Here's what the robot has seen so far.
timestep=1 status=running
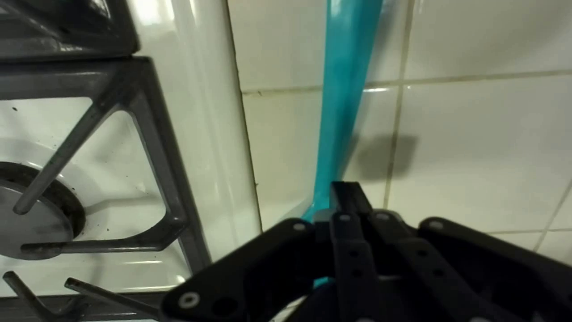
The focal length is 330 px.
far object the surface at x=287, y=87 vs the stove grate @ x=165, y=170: the stove grate @ x=165, y=170
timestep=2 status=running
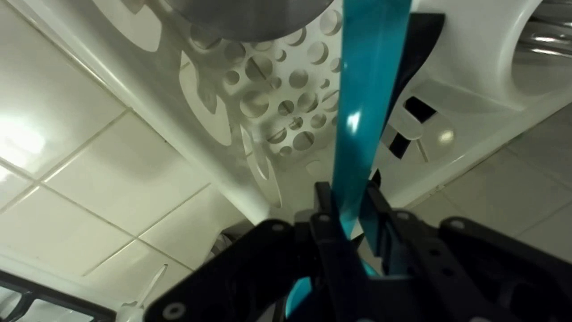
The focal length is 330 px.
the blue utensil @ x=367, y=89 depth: 113mm
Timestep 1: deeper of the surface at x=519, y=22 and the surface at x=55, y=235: the surface at x=55, y=235
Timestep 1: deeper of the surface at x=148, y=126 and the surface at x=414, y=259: the surface at x=148, y=126
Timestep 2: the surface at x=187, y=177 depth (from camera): 351mm
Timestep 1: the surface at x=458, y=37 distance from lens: 152mm
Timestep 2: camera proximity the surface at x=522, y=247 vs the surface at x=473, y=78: the surface at x=522, y=247
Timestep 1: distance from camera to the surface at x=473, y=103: 171mm
